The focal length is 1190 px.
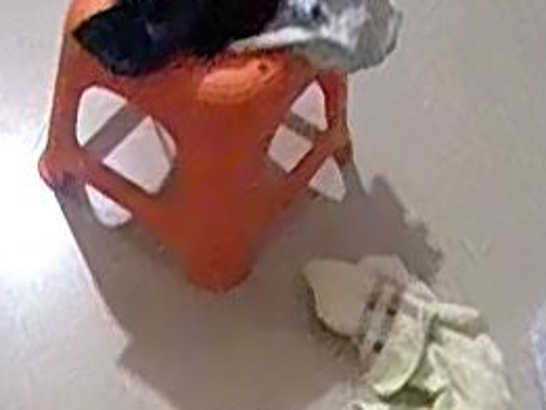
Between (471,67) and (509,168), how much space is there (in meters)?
0.142

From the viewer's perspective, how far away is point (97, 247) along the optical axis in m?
1.549

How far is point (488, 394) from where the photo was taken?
4.460 ft

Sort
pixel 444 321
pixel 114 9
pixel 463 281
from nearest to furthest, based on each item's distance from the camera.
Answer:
1. pixel 114 9
2. pixel 444 321
3. pixel 463 281

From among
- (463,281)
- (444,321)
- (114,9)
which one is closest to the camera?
(114,9)

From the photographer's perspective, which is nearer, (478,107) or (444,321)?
(444,321)

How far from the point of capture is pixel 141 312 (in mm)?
1438

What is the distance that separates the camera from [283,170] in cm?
141.0

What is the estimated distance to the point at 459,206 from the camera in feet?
5.115

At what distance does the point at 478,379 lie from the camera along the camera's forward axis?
4.493ft

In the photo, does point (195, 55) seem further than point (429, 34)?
No

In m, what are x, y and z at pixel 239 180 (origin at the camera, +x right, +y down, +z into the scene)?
(-0.040, -0.029, 1.434)

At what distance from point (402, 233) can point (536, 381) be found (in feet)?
0.895

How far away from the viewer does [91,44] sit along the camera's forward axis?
51.56 inches

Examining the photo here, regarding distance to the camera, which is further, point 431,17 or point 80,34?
point 431,17

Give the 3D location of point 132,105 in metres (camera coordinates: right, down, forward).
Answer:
(-0.168, -0.119, 1.420)

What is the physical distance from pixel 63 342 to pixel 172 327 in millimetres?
131

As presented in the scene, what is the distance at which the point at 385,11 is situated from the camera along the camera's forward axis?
1295 millimetres

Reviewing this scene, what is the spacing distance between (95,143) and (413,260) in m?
0.429

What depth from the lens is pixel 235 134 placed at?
1.355m

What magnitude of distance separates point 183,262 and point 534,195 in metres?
0.456

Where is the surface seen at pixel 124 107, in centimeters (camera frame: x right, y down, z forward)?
(-17.8, -11.7, 142.1)

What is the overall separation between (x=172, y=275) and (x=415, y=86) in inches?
16.15
